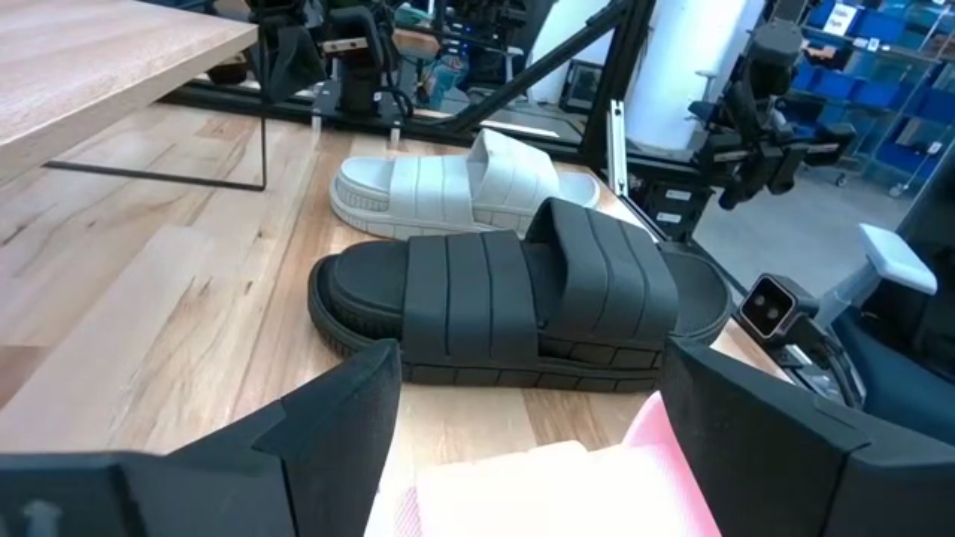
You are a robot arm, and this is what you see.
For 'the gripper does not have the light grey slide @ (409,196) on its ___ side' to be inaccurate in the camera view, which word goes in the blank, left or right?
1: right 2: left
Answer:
2
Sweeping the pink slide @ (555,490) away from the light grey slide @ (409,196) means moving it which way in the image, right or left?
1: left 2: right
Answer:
2
